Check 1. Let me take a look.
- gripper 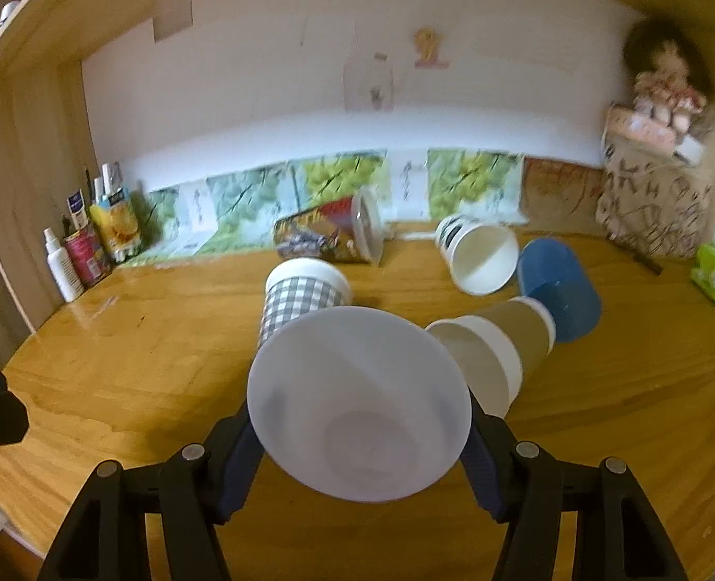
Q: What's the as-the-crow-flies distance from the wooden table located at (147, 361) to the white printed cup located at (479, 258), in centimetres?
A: 34.0 cm.
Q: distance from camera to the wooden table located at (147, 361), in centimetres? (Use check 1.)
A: 26.1 cm.
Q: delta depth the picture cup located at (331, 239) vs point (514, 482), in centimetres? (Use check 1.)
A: 27.5 cm.
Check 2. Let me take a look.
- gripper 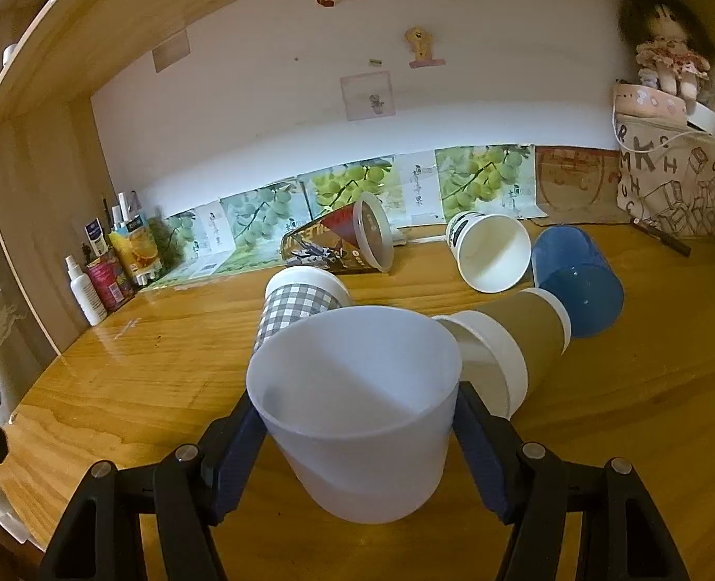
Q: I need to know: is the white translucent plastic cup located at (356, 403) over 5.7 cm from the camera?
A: Yes.
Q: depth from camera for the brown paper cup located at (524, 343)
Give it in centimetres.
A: 14.2 cm.
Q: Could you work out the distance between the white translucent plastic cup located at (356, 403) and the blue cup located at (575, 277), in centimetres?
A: 16.7 cm.
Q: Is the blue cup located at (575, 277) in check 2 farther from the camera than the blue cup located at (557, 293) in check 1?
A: No.
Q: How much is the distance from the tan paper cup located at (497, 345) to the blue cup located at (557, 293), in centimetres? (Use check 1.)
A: 10.2 cm.
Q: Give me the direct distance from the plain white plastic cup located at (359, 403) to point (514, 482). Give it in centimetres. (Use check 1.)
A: 4.5 cm.
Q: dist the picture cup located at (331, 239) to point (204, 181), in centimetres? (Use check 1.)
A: 31.0 cm.
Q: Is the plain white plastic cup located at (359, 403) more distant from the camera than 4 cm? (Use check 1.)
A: Yes.
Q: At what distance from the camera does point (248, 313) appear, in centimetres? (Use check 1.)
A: 31.2 cm.
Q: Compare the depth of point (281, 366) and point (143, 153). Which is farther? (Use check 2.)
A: Point (143, 153).
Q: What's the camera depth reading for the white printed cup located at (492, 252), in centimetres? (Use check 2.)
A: 27.4 cm.
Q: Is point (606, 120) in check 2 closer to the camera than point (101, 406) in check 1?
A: No.
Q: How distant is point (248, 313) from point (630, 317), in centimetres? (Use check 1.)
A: 39.9 cm.
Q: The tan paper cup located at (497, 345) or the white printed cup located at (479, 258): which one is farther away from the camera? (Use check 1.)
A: The white printed cup.
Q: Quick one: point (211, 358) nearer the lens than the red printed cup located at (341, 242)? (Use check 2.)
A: Yes.
